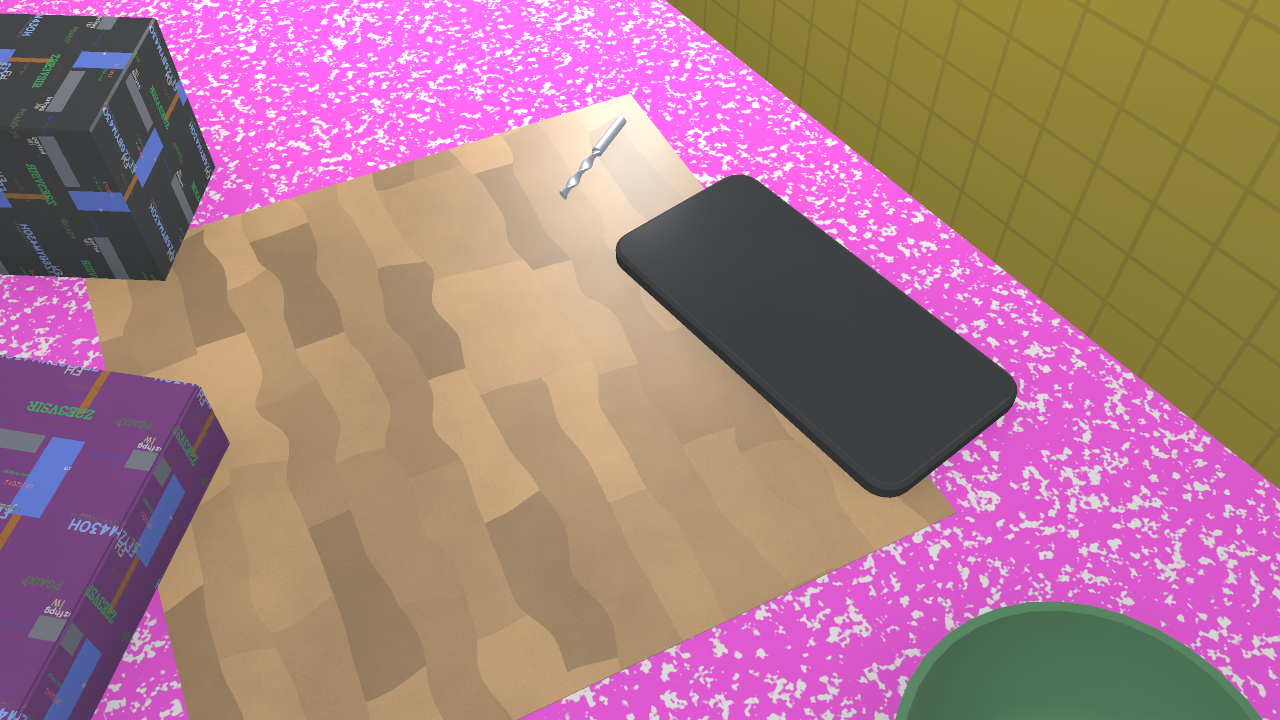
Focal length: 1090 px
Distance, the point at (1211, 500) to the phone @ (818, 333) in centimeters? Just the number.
14.8
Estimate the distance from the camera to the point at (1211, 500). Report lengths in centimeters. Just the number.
37.9
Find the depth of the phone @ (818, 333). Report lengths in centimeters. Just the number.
41.5
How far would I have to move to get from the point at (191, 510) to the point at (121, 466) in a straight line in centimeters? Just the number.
3.4
